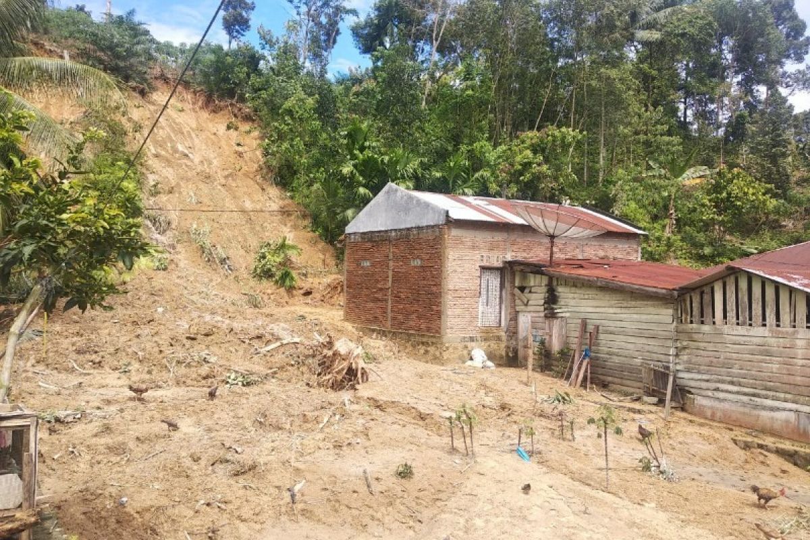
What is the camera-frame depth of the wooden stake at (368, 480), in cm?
697.5
